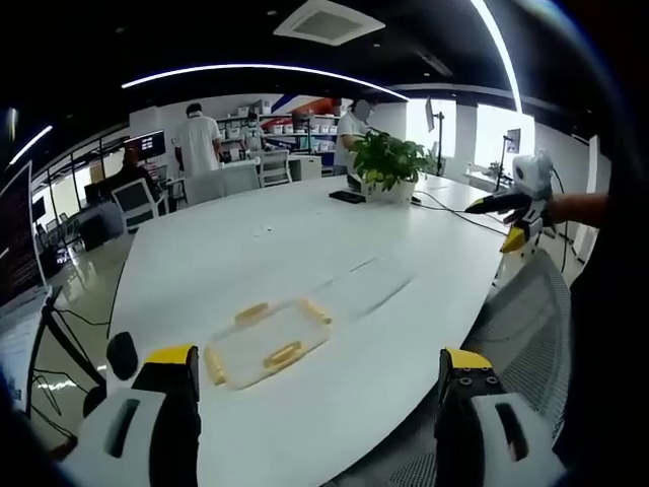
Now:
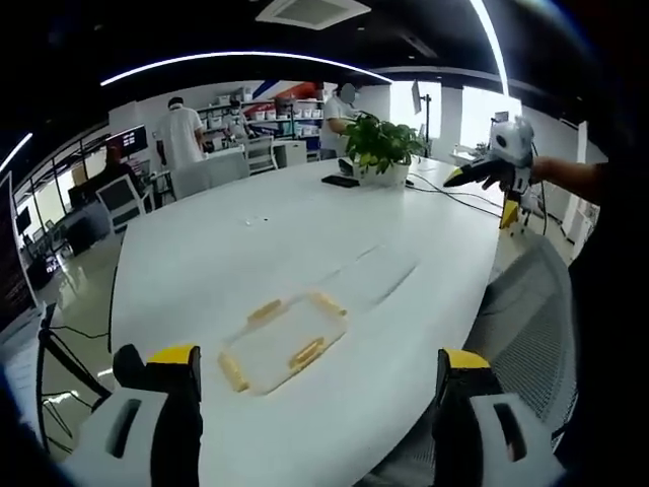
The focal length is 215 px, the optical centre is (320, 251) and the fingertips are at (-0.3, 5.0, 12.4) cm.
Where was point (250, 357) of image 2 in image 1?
[233, 354]
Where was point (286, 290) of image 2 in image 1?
[276, 295]
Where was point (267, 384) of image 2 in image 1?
[243, 380]
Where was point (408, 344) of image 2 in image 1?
[391, 356]
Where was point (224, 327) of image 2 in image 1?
[214, 324]
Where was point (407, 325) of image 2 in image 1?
[393, 337]
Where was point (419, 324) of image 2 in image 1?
[406, 337]
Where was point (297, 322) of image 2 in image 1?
[281, 326]
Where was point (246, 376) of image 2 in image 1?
[225, 372]
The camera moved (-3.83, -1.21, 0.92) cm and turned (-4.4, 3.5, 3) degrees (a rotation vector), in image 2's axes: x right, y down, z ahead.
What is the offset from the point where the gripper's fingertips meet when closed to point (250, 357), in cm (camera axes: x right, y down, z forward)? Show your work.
In image 1: (233, 354)
Lens distortion: too large to triangulate
Estimated depth ≈ 26.9 cm
Right of the camera ≈ -10.0 cm
Down from the camera ≈ 15.2 cm
Offset = (right, down, depth) - fingertips = (-10.0, 15.2, 26.9) - (-0.3, 5.0, 12.4) = (-9.7, 10.2, 14.5) cm
Between the fingers? no
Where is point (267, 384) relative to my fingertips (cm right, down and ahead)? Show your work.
In image 1: (243, 380)
Lens distortion: too large to triangulate
Estimated depth ≈ 23.6 cm
Right of the camera ≈ -7.0 cm
Down from the camera ≈ 17.4 cm
Offset = (right, down, depth) - fingertips = (-7.0, 17.4, 23.6) - (-0.3, 5.0, 12.4) = (-6.7, 12.4, 11.2) cm
Between the fingers? no
